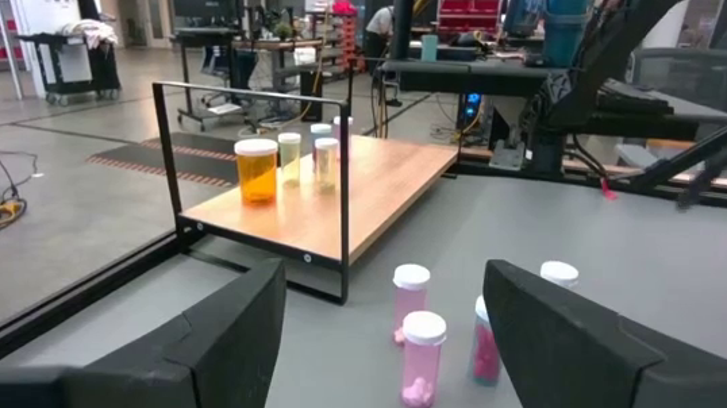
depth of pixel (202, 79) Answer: Approx. 3633 millimetres
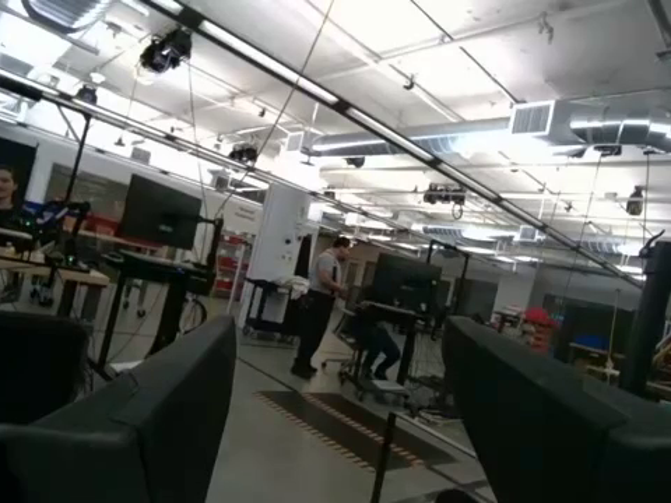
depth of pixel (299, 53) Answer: Approx. 3357 millimetres
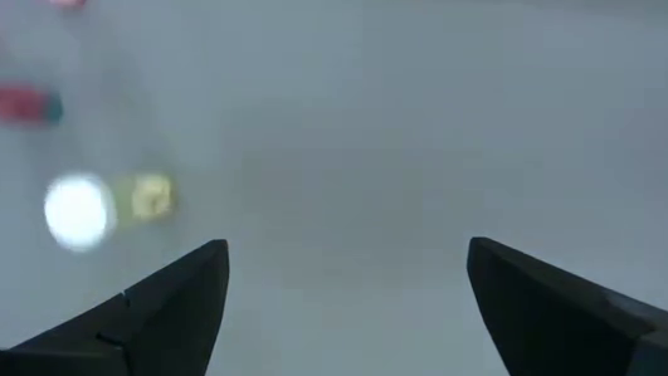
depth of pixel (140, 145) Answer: Approx. 212 millimetres
